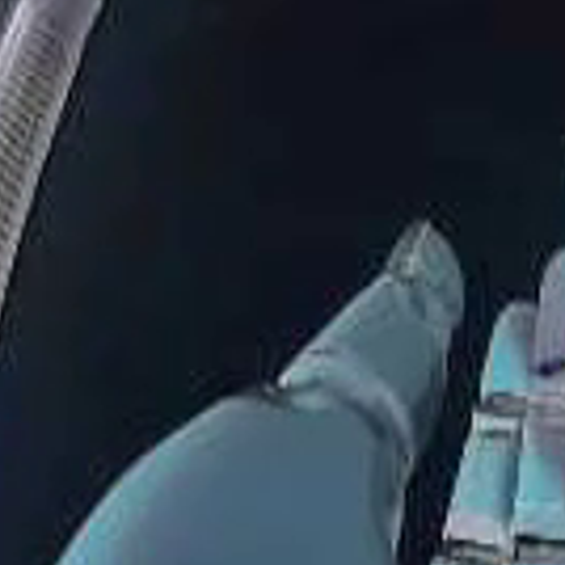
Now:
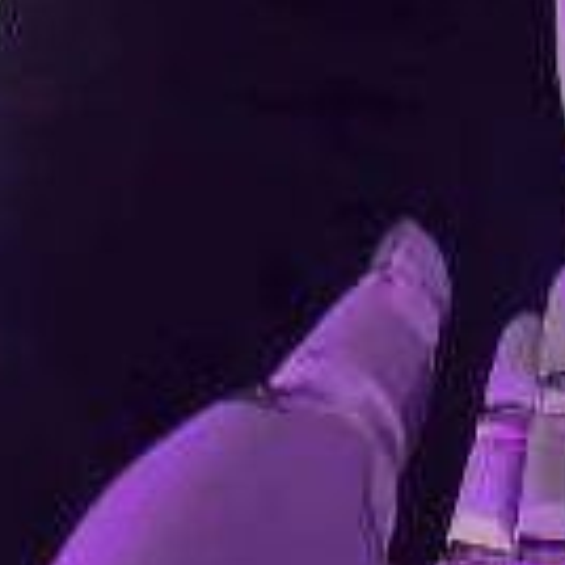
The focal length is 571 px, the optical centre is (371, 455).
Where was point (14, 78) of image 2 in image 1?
[87, 181]
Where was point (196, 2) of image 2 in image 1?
[264, 88]
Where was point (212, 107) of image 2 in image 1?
[293, 198]
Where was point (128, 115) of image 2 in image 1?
[206, 213]
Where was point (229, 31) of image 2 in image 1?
[302, 116]
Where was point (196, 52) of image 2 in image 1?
[270, 142]
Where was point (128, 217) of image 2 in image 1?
[214, 320]
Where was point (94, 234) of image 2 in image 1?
[180, 339]
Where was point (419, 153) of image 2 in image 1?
[516, 229]
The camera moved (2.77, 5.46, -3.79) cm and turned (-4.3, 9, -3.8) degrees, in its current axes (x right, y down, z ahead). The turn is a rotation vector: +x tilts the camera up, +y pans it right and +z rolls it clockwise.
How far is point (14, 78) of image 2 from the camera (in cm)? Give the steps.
In image 1: (87, 181)
Lens distortion: too large to triangulate
Estimated depth ~ 104.2 cm
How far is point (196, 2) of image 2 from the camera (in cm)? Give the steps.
In image 1: (264, 88)
Lens distortion: too large to triangulate
Estimated depth ~ 91.3 cm
